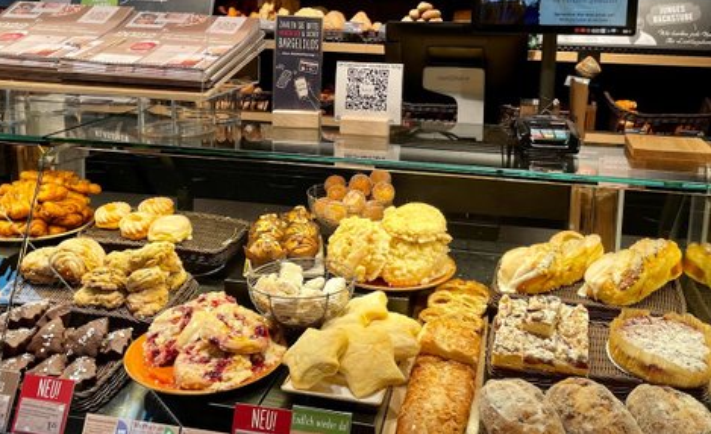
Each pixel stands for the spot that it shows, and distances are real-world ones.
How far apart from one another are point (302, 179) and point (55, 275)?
63 cm

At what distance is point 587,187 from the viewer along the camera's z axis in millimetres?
1742

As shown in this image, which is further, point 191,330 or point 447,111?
point 447,111

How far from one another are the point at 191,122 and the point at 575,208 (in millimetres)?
973

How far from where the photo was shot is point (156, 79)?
1.86m

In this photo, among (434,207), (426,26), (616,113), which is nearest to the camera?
(434,207)

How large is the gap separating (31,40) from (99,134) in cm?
45

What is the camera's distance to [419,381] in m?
1.54

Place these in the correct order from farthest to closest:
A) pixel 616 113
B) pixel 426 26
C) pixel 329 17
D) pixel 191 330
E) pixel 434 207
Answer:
pixel 329 17 > pixel 616 113 > pixel 426 26 > pixel 434 207 > pixel 191 330

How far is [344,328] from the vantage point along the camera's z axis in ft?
5.19

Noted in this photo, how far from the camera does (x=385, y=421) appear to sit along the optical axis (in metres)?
1.47

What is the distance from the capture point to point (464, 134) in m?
2.07

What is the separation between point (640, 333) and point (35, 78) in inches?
59.6

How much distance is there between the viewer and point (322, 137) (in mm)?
1889

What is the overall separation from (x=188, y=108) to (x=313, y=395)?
91cm

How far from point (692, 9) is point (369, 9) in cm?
199

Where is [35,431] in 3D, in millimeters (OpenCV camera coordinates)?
(-596, 400, 1506)

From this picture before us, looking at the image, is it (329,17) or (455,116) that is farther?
(329,17)

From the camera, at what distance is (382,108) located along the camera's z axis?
2.03 m

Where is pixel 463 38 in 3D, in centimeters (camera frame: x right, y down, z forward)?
(41, -68, 302)

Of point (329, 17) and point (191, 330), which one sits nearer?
point (191, 330)

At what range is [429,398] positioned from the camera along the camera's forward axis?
4.82 ft

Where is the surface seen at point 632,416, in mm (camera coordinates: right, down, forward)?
(495, 355, 1426)
